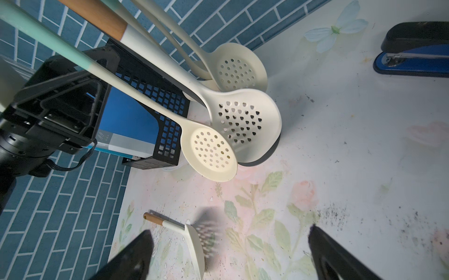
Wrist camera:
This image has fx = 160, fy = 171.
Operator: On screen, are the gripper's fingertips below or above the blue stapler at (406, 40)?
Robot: In the 2D image, the gripper's fingertips are below the blue stapler at (406, 40).
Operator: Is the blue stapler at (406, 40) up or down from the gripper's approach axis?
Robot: You'd move up.
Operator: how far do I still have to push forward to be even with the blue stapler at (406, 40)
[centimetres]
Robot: 18.8 centimetres in the pointing direction.
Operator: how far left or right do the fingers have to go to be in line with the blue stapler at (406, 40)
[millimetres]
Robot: 239 millimetres right.
